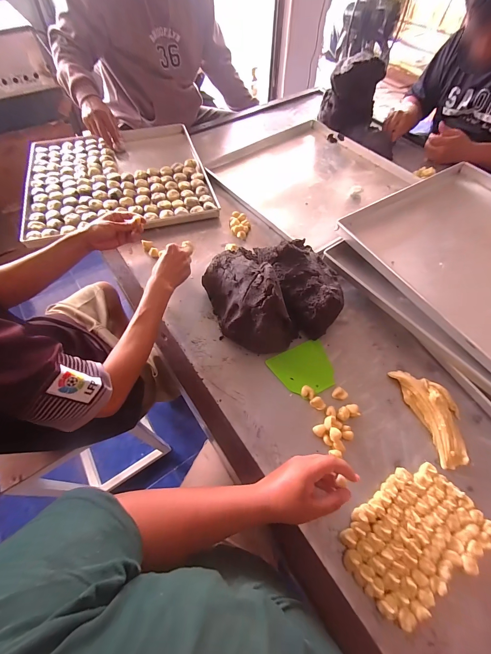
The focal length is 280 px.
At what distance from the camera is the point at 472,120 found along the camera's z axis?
98.2 centimetres

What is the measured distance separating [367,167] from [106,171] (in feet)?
2.699

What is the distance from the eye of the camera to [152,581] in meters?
0.240

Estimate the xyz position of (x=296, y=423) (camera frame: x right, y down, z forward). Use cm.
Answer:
(9.1, 17.4, 50.3)

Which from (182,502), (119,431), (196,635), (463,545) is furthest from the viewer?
(119,431)

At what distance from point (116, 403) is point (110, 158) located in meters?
0.785

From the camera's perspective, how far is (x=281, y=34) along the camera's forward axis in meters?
1.505

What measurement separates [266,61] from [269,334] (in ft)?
6.738

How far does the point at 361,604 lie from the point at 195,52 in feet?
5.173

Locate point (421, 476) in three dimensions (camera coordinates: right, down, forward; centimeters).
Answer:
(28.6, 24.4, 45.5)

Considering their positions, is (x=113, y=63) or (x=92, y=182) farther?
(x=113, y=63)

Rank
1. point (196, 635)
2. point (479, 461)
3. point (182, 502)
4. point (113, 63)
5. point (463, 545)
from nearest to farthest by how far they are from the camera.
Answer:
1. point (196, 635)
2. point (182, 502)
3. point (463, 545)
4. point (479, 461)
5. point (113, 63)

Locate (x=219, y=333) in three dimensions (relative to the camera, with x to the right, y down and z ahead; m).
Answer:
(-0.055, 0.014, 0.599)

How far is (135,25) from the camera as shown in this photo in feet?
2.985

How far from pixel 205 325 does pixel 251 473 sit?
30.1cm

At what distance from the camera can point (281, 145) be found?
1.011m

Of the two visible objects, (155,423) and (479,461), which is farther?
(155,423)

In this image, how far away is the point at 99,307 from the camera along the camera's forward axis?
876 millimetres

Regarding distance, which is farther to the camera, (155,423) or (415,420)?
(155,423)

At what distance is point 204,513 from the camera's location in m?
0.358

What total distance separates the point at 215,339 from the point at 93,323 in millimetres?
375

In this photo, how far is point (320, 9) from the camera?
1.411 meters

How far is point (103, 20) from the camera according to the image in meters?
0.874
